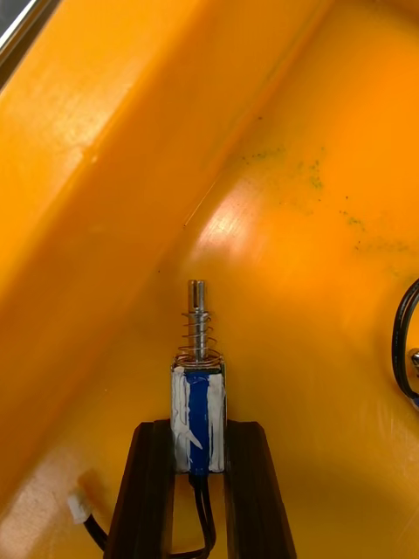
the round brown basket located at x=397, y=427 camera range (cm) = No round brown basket in view.
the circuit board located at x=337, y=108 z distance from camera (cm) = No circuit board in view.
distance the orange bin floor located at x=297, y=226 to the spot at x=242, y=512 (cm) = 7.7
